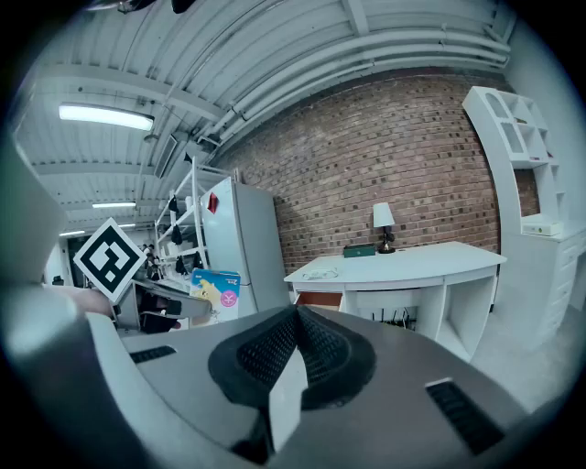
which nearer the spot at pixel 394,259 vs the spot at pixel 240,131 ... the spot at pixel 394,259
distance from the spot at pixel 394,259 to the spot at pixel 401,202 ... 53.9 centimeters
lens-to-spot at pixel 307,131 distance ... 134.5 centimeters
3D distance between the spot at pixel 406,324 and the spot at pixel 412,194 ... 114.0 centimeters
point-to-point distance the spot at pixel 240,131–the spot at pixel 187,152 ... 97.4 centimeters
